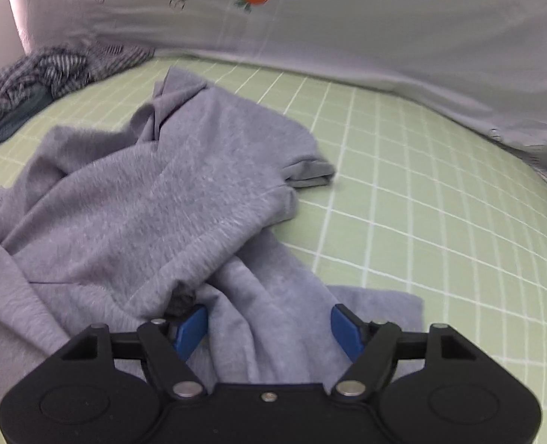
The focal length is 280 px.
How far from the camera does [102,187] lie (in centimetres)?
17.1

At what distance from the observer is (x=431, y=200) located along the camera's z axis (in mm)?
256

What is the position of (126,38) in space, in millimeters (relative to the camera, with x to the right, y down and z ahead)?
(-290, -374, 409)

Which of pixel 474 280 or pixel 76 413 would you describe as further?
pixel 474 280

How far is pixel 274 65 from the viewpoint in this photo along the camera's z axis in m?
0.40

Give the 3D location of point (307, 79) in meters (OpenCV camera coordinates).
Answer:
(0.052, -0.219, 0.386)

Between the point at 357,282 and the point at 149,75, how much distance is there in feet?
1.40

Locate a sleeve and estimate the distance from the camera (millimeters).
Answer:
[309, 174], 234 millimeters

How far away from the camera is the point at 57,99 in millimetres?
345

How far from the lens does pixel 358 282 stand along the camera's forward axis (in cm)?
19.5

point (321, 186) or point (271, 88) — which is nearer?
point (321, 186)

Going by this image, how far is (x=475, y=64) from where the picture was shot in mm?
293

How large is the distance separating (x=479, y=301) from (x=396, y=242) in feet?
0.33

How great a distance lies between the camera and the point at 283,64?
15.59 inches

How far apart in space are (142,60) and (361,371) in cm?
54.1

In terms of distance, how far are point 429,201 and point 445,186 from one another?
0.151 feet

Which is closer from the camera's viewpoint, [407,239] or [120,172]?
[120,172]

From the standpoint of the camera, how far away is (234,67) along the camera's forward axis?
1.300 ft
